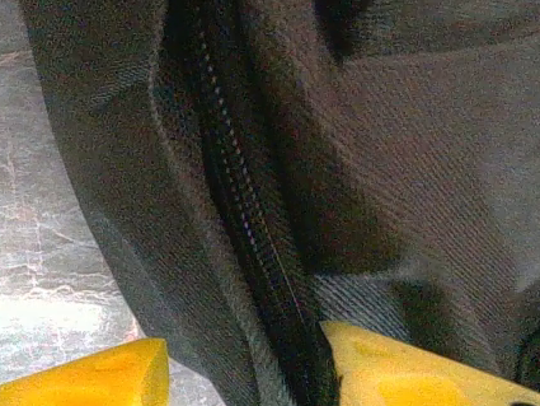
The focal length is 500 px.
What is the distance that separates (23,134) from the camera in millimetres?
150

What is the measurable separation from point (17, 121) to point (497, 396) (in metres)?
0.142

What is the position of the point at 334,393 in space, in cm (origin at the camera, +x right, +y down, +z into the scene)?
(0.9, 2.7, 7.4)

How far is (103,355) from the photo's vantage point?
80 millimetres

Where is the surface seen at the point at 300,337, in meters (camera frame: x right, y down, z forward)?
(0.005, 0.024, 0.093)

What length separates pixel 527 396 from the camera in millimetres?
69

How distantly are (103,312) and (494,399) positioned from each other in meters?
0.148

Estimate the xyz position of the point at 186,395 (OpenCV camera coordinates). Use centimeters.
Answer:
(-3.6, 8.2, 21.9)

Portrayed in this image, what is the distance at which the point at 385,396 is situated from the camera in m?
0.073

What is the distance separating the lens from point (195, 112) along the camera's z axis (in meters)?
0.078

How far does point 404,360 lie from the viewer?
0.078 meters

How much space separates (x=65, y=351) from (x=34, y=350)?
1.1 cm

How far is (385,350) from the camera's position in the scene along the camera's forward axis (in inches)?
3.23

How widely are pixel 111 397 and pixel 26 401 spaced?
11mm

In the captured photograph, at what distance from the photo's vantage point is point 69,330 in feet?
0.585

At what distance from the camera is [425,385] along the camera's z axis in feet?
0.244
